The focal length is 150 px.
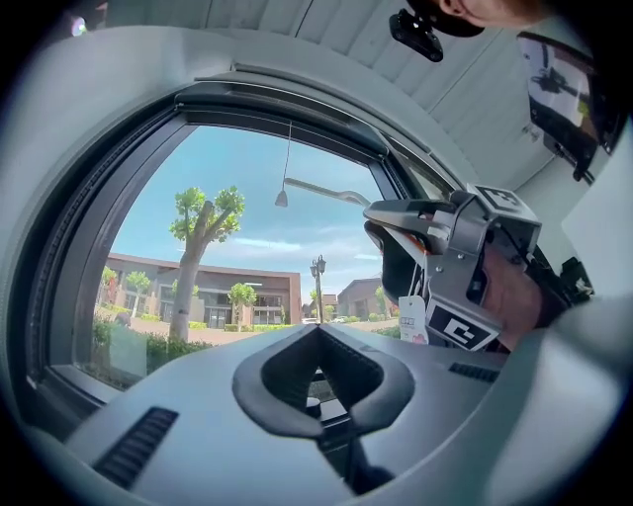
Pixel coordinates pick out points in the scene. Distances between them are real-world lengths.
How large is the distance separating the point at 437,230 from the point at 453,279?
0.177 ft

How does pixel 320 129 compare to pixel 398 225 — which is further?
pixel 320 129

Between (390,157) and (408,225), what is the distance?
591 mm

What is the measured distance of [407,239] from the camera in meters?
0.138

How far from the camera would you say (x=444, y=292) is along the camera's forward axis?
7.8cm

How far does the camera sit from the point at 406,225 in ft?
0.446

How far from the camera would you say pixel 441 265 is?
9.0cm

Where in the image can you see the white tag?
(412, 319)

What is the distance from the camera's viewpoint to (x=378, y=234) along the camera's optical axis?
17.4 cm

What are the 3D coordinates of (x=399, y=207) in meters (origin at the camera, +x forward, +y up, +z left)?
(0.146, 0.049, -0.089)

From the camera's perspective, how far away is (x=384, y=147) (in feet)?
1.747

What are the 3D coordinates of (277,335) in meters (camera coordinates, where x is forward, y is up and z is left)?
(0.085, -0.052, 0.024)

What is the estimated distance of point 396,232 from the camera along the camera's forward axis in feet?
0.496

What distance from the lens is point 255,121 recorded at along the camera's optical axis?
37.2cm

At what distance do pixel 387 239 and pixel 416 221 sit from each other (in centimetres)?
4.3

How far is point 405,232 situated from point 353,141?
53.1cm
